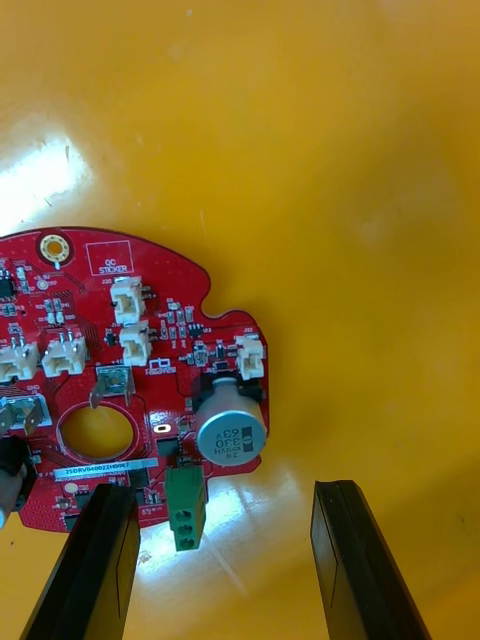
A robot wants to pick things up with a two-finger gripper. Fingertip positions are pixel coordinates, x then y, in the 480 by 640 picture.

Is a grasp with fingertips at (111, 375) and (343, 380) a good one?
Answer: Yes

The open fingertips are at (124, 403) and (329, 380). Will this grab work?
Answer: Yes

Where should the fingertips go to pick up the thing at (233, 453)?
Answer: [[145, 403], [309, 380]]

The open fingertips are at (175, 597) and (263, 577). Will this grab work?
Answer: No

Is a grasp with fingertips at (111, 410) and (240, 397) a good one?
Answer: No

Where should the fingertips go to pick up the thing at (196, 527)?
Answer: [[130, 504], [244, 490]]

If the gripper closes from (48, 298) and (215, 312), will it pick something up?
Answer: Yes

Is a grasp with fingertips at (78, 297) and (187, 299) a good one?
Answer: Yes

